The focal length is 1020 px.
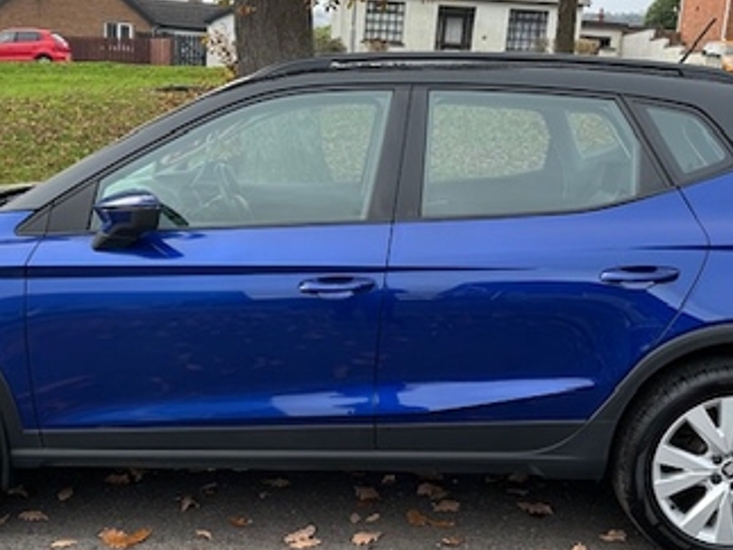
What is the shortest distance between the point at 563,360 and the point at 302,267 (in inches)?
38.6

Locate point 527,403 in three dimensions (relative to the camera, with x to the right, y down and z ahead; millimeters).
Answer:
(575, 460, 3665)

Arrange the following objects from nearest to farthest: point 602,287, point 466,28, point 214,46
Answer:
point 602,287, point 214,46, point 466,28

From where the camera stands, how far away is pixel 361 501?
424 centimetres

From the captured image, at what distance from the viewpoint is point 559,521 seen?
4.13 metres

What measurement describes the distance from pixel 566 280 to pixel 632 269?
232 mm

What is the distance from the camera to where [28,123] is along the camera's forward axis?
1484cm

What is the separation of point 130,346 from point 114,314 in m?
0.13

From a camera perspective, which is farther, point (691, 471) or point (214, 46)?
point (214, 46)

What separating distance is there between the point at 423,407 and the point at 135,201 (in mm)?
1247

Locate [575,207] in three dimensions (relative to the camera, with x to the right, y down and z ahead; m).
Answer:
(0.74, -0.24, 3.69)

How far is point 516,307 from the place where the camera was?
3577mm

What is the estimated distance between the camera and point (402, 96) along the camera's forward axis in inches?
149

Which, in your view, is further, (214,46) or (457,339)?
(214,46)

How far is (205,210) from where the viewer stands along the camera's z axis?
3.70m

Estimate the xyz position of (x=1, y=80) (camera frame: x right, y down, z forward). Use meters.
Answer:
(-9.30, -4.94, 25.73)

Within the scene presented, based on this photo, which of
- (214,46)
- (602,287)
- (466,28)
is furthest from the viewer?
(466,28)

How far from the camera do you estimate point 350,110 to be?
380 cm

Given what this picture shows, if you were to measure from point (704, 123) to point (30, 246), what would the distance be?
2.49 m

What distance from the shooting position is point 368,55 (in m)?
3.99

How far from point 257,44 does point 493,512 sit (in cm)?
537

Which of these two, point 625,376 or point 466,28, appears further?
point 466,28

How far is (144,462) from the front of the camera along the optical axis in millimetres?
3709
